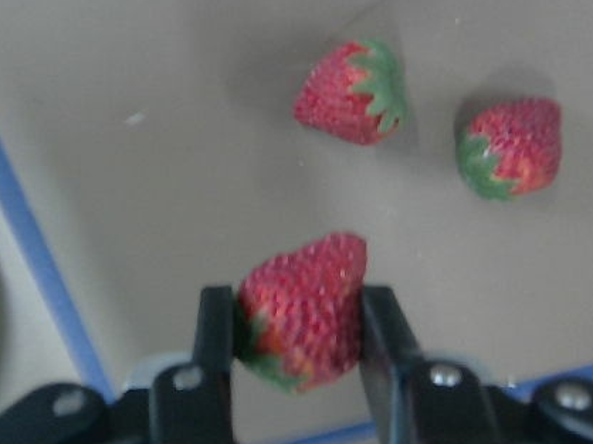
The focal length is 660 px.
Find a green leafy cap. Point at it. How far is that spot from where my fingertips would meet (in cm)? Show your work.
Where the fingertips would meet: pixel (298, 324), depth ≈ 15.9 cm
Green leafy cap: pixel (274, 369), depth ≈ 14.4 cm
Forward = object depth - fingertip depth = 14.4 - 15.9 = -1.5 cm
Right of the fingertips ≈ -0.6 cm
Down from the fingertips ≈ 0.6 cm
Total distance = sqrt(forward^2 + right^2 + down^2) = sqrt((-1.5)^2 + (-0.6)^2 + 0.6^2) = 1.7 cm
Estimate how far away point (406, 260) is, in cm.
25.4
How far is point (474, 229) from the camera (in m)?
0.25
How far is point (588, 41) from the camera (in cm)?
22.4
